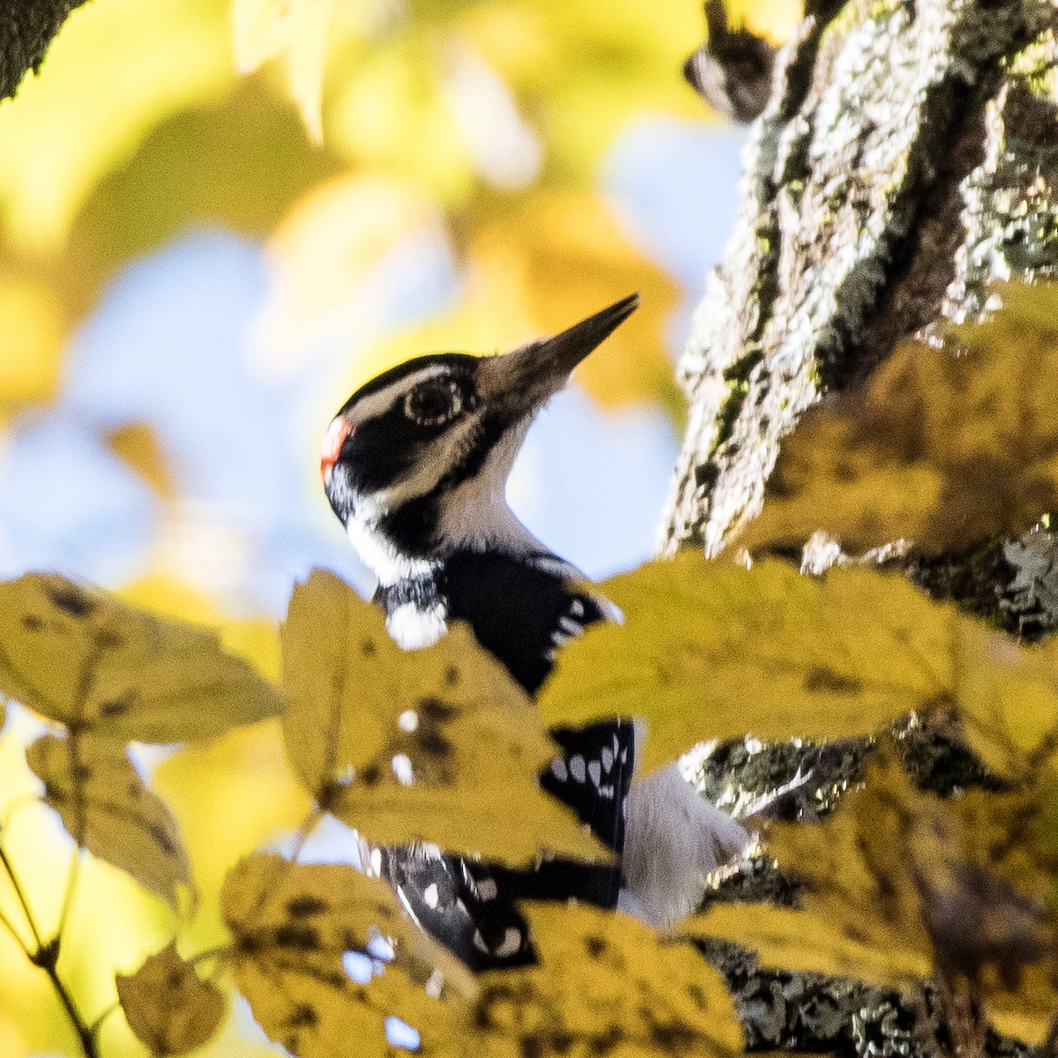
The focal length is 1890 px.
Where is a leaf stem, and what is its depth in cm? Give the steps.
Position in the image: (68, 897)
Edges: (56, 953), (79, 845)
Size in pixels = √((79 − 56)² + (953 − 845)²) = 110 px
True size ≈ 2.2 cm
Distance from the camera = focal length × true size / size in pixels = 1890 × 2.2 / 110 = 37.8 cm
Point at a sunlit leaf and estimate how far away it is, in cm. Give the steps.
Position in the image: (756, 652)
Edges: (559, 666), (974, 634)
Size in pixels = √((974 − 559)² + (666 − 634)²) = 416 px
True size ≈ 8.2 cm
Distance from the camera = focal length × true size / size in pixels = 1890 × 8.2 / 416 = 37.3 cm
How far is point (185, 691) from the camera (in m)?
0.378
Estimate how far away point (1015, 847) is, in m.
0.381
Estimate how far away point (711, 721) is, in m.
0.369
